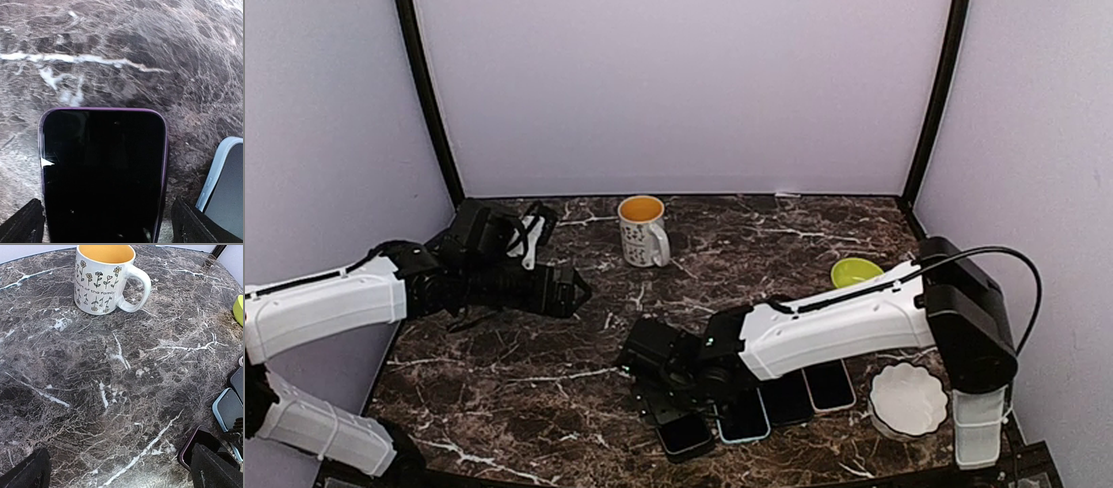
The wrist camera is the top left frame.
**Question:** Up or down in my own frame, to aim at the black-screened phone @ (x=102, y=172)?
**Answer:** up

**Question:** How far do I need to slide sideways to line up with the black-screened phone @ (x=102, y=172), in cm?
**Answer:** left by 0.3 centimeters

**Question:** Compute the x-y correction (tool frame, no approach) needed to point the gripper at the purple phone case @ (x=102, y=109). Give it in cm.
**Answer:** left by 0.3 centimeters / up by 5.2 centimeters

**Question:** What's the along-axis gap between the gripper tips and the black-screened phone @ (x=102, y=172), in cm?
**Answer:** 1.3 centimeters

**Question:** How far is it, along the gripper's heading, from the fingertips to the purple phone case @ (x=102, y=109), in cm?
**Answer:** 2.7 centimeters

